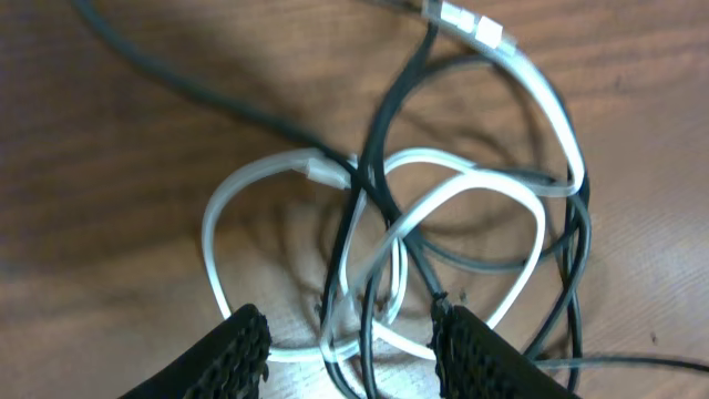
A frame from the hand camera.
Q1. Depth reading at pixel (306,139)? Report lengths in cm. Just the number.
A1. 15.3

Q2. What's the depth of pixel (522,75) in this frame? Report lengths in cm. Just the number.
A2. 18.8

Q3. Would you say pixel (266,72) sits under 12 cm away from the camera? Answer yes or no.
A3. no

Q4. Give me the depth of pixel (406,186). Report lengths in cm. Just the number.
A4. 16.6

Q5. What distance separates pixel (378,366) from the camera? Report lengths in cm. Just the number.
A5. 16.0

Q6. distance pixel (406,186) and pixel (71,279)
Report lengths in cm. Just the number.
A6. 13.5

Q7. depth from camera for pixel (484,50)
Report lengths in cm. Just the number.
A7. 18.1

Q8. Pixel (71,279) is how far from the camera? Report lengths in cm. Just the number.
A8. 12.7

